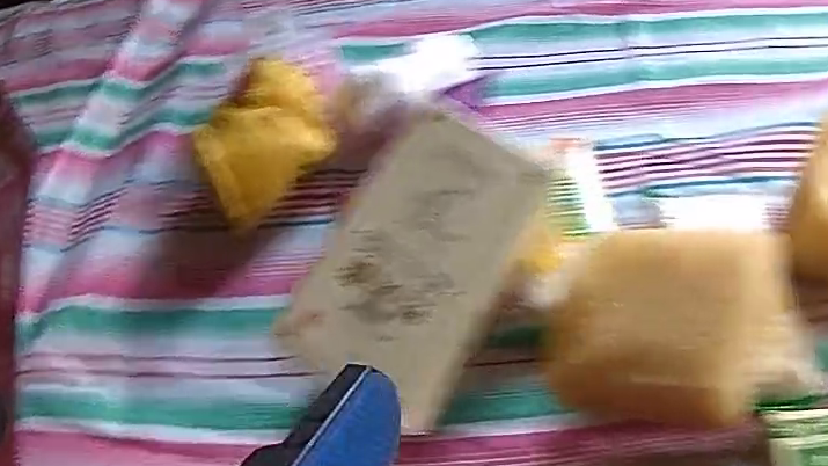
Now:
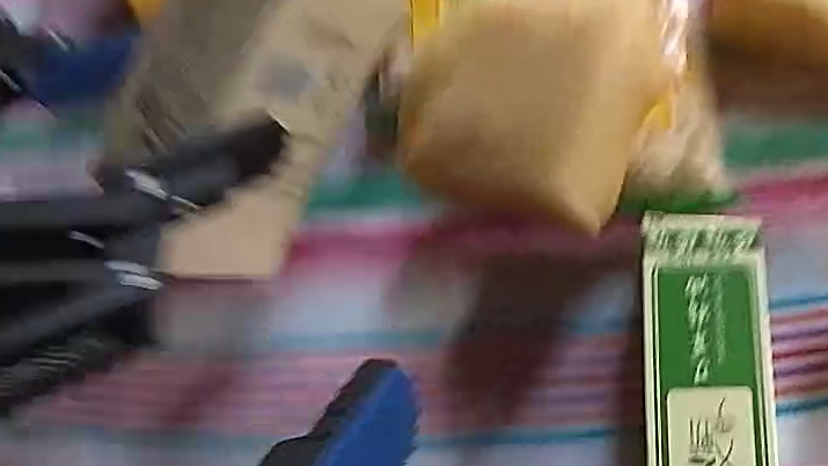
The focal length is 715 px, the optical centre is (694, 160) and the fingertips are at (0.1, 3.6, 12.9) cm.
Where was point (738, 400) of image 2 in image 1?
out of view
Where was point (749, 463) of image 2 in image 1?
out of view
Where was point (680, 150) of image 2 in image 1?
[779, 358]
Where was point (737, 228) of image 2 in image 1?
out of view
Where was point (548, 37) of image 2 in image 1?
[699, 269]
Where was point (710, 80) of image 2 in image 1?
[795, 302]
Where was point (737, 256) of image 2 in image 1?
out of view
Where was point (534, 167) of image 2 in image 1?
[702, 374]
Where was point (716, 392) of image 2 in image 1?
out of view
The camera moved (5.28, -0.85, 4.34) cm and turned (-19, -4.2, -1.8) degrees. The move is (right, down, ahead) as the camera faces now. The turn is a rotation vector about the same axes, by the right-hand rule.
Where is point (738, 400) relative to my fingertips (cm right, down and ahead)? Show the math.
In image 1: out of view, so can't triangulate
Depth by eye ~ 16.4 cm
Right of the camera ~ 1.1 cm
Down from the camera ~ 5.7 cm
From the fingertips = (right, down, depth) - fingertips = (1.1, 5.7, 16.4) - (0.1, 3.6, 12.9) = (1.0, 2.1, 3.5) cm
Between the fingers? no
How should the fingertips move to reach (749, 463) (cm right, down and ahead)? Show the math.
In image 1: out of view, so can't triangulate
Depth by eye ~ 15.7 cm
Right of the camera ~ 1.3 cm
Down from the camera ~ 7.1 cm
From the fingertips = (right, down, depth) - fingertips = (1.3, 7.1, 15.7) - (0.1, 3.6, 12.9) = (1.2, 3.5, 2.8) cm
Between the fingers? no
